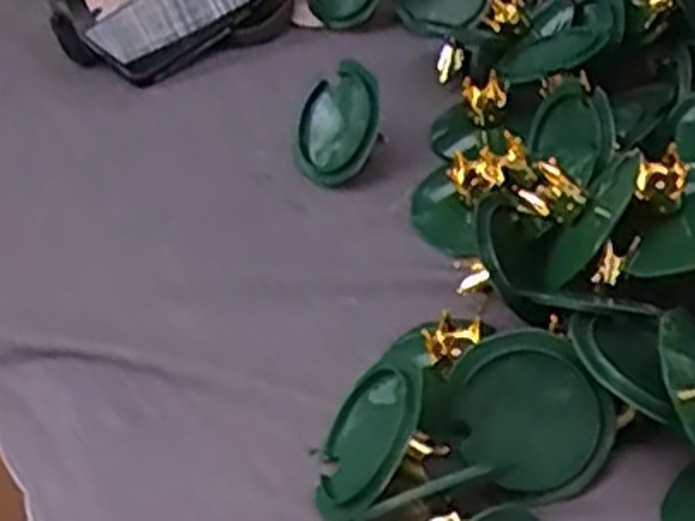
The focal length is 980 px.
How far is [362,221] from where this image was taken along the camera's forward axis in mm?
577

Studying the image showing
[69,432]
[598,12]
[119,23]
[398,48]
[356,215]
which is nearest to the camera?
[69,432]

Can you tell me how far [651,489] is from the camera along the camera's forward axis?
426 mm

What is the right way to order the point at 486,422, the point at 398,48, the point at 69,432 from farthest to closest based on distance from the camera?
1. the point at 398,48
2. the point at 69,432
3. the point at 486,422

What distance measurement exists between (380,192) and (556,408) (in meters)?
0.207

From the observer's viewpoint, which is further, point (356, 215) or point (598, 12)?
point (598, 12)

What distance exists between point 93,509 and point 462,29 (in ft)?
1.433

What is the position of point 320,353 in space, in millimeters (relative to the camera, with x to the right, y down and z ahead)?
(-14, 47, 495)

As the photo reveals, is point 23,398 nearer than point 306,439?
No

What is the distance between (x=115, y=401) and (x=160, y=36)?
17.44 inches

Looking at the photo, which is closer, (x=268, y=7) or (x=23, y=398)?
(x=23, y=398)

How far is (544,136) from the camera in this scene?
56.1cm

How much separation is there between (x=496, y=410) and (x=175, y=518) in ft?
0.498

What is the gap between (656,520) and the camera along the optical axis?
0.419 m

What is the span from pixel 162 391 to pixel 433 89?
0.994 ft

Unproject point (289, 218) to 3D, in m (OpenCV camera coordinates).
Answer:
(-0.035, -0.026, 0.598)

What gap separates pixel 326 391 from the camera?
471 mm

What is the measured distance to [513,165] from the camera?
524 mm

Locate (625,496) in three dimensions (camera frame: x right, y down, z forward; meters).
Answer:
(0.121, 0.102, 0.424)

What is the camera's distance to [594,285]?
0.467 meters

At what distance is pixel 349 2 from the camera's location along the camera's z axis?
29.22 inches

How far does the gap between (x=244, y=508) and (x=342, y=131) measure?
0.253m

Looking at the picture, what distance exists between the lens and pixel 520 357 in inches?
16.59
